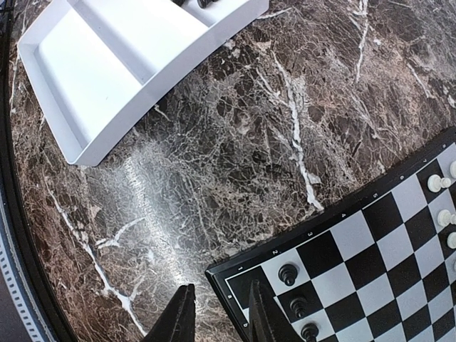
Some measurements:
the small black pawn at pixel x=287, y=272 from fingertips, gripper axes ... 5 centimetres to the right; 6 centimetres down; 6 centimetres forward
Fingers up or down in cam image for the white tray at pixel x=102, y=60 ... up
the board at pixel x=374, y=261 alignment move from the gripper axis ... 13 centimetres to the right; 6 centimetres down
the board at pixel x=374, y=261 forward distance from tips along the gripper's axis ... 6 centimetres
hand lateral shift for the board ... 13 centimetres to the right
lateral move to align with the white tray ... 14 centimetres to the left
